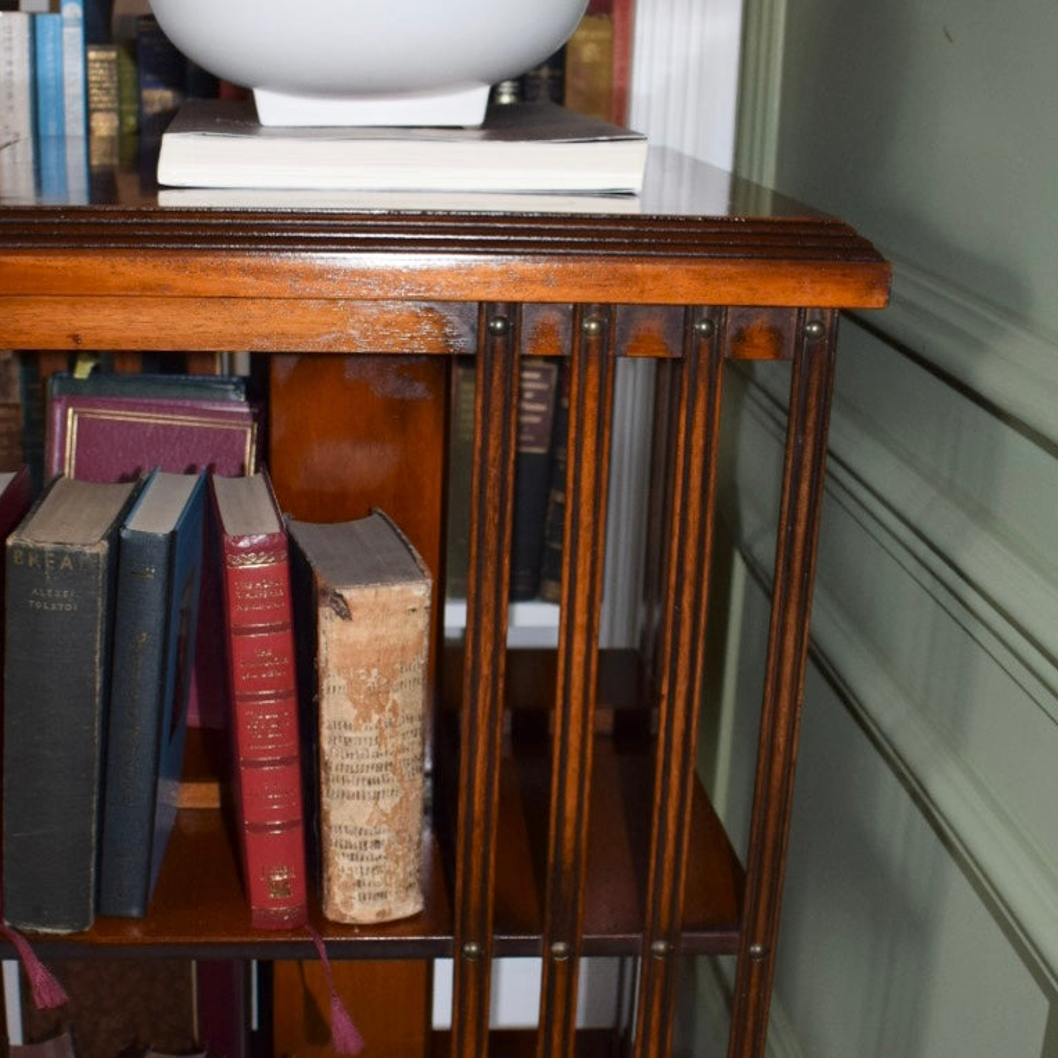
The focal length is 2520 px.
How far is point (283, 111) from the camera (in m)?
1.156
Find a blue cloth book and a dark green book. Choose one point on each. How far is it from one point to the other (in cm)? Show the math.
Blue cloth book: pixel (147, 685), depth ≈ 113.0 cm
Dark green book: pixel (57, 702), depth ≈ 111.8 cm
Gap across the image ≈ 3.9 cm
Depth gap = 113.0 − 111.8 = 1.2 cm
Straight-line distance = √(gap across the image² + depth gap²) = √(3.9² + 1.2²) = 4.1 cm
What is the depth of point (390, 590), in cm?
111.6
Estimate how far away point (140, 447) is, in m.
1.221
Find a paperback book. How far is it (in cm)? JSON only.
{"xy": [405, 153], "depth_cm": 109.3}
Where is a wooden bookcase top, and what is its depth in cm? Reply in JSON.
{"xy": [368, 250], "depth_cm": 104.4}
